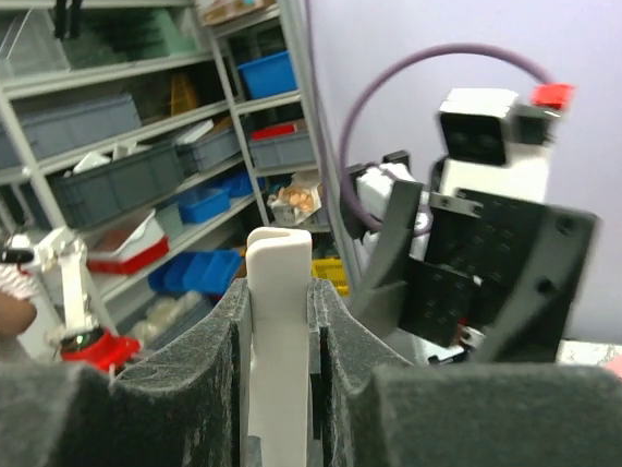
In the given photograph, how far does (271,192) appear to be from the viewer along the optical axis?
273.7cm

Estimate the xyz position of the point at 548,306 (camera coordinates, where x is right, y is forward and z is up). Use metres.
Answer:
(0.114, 0.207, -0.035)

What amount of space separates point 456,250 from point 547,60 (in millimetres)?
482

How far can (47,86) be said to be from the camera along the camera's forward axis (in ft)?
5.246

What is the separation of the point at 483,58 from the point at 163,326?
1852 mm

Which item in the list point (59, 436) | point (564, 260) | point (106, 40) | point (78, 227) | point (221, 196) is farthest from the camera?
point (221, 196)

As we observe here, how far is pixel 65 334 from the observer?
88.3cm

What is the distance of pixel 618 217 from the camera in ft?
2.107

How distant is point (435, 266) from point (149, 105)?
2294mm

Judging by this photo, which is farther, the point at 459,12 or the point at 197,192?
the point at 197,192

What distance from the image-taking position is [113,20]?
6.796ft

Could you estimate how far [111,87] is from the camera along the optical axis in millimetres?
2033

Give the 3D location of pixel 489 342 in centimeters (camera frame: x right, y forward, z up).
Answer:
(8.5, 20.4, -5.1)

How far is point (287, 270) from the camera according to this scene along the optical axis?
0.138 metres

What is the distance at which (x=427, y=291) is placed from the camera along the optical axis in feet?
0.902

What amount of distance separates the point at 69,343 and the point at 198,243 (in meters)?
1.688

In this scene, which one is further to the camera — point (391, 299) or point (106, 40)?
point (106, 40)

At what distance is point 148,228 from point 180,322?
50.7 cm

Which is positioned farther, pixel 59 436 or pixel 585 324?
pixel 585 324

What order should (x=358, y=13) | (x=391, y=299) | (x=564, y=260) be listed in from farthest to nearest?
(x=358, y=13)
(x=391, y=299)
(x=564, y=260)

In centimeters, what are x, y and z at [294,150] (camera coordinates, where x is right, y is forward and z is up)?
(-9.5, 247.7, 48.1)

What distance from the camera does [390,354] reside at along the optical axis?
84 millimetres

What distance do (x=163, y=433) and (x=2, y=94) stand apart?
5.913 feet
